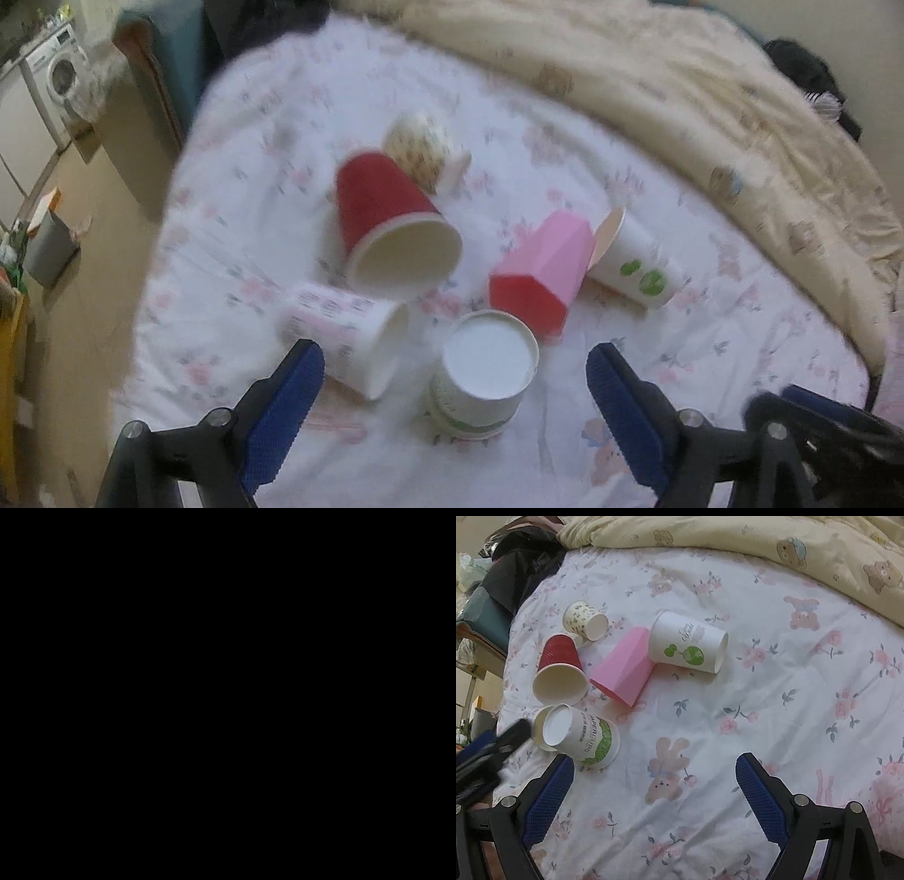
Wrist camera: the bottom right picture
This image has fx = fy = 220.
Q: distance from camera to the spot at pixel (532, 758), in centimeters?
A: 30.4 cm
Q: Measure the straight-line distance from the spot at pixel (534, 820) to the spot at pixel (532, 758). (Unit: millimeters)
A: 320 mm
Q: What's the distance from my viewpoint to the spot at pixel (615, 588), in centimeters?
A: 43.4 cm
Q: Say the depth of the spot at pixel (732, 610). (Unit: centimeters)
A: 28.7 cm
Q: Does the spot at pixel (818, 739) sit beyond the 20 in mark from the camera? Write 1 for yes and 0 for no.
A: 0
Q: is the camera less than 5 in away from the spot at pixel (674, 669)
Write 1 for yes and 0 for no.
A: 0
